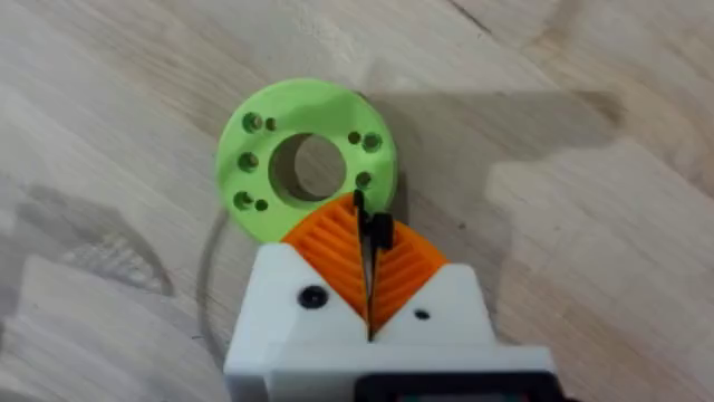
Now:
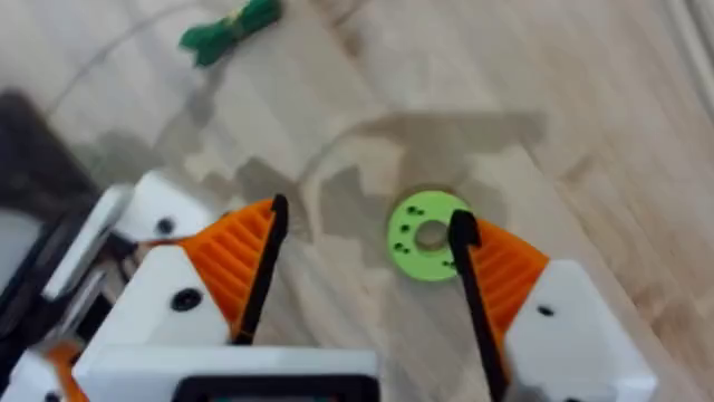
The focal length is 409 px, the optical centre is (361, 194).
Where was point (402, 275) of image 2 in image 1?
hidden
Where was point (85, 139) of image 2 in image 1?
out of view
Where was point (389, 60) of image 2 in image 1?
out of view
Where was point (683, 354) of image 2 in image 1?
out of view
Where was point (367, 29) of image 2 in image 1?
out of view
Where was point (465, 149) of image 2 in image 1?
[359, 45]
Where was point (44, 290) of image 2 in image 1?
out of view
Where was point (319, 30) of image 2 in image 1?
out of view
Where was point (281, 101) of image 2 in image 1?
[36, 67]
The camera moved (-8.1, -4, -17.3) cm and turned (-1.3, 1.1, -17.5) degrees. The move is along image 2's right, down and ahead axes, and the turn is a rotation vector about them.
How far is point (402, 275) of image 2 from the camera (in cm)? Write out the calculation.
Same point in image 1: hidden, so can't triangulate
Depth ≈ 42.1 cm
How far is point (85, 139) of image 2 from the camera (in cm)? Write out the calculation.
Same point in image 1: out of view, so can't triangulate
Depth ≈ 42.3 cm
